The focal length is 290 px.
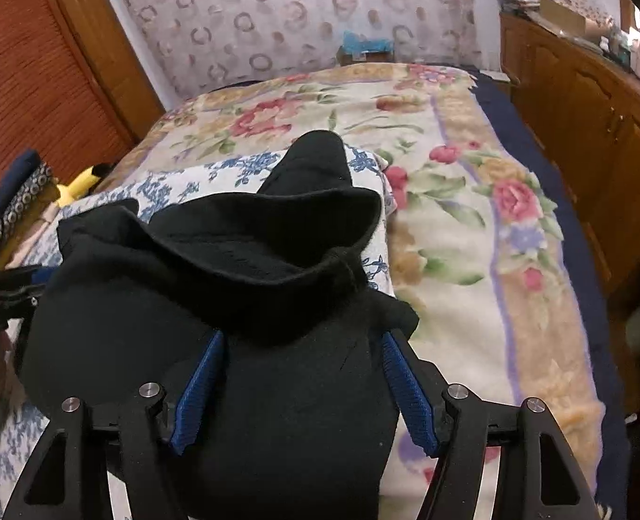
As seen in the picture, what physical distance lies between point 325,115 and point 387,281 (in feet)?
2.678

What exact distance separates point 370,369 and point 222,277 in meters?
0.070

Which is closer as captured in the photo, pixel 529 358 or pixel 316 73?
pixel 529 358

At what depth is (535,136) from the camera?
3.839 ft

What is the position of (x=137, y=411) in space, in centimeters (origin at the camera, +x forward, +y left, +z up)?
(5.6, 4.6, -4.0)

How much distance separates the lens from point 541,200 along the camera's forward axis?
476mm

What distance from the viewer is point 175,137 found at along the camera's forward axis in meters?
0.980

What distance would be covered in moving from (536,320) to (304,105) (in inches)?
36.01

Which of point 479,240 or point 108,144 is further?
point 108,144

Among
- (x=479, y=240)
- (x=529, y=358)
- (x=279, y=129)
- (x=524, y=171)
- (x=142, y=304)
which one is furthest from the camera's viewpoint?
(x=279, y=129)

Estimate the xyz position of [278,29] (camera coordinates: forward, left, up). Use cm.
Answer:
(138.8, 23.3, 146.2)

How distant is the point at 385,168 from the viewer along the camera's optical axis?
1.990 feet

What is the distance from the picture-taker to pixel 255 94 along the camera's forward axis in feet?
3.462

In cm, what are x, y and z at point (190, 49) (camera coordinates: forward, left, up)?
(148.8, 88.5, 149.1)

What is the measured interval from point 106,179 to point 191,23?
1.413 m

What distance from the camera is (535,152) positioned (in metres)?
0.569

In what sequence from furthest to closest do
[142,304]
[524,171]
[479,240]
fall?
[524,171], [479,240], [142,304]

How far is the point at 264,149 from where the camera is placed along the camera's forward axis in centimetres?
76.9

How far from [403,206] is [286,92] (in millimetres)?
780

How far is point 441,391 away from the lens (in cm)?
7.4

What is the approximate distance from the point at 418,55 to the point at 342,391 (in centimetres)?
196.0

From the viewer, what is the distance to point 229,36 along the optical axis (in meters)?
1.430

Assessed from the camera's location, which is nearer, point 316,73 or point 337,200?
point 337,200
